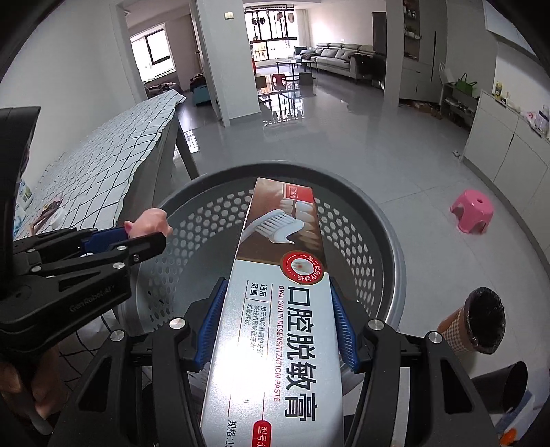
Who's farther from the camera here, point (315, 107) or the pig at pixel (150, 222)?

point (315, 107)

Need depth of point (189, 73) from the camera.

13.0 feet

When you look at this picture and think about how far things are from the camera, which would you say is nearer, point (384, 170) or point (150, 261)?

point (150, 261)

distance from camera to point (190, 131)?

7.3 feet

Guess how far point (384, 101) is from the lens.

8.1 feet

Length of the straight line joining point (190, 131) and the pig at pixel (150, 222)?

8.5 feet

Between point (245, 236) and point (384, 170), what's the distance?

5.1 feet

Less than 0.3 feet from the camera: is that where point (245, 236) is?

nope

